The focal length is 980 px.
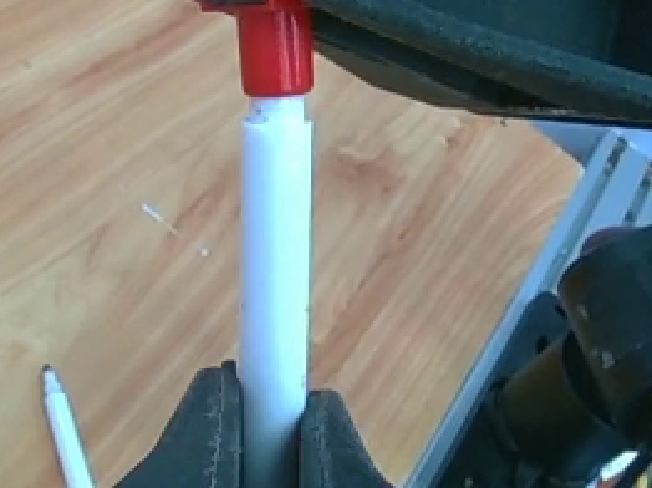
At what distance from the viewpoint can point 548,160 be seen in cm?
67.9

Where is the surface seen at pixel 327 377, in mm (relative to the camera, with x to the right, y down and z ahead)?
(0, 65, 474)

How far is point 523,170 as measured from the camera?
659 millimetres

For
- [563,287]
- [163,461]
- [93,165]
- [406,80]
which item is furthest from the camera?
[93,165]

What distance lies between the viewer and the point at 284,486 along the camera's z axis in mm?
100

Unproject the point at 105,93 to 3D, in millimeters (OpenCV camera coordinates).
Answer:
(-117, -79, 513)

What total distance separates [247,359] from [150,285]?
1.111 ft

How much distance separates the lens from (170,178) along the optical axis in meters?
0.500

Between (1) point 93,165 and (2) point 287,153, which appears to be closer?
(2) point 287,153

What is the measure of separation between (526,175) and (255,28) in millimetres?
559

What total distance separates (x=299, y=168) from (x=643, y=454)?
0.344m

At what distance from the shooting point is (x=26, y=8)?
522 mm

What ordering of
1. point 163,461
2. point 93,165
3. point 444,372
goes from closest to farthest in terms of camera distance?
point 163,461, point 93,165, point 444,372

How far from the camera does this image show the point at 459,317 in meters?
0.543

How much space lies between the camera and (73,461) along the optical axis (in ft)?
1.235

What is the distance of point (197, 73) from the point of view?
0.559 metres

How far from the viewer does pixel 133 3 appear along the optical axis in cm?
56.8

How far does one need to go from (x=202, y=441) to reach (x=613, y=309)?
0.327 meters

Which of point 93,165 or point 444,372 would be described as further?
point 444,372

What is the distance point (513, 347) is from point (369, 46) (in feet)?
1.371

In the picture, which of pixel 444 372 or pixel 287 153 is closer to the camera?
pixel 287 153

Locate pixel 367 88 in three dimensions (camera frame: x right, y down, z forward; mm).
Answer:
(25, -99, 627)

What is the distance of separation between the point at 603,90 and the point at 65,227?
34.7cm
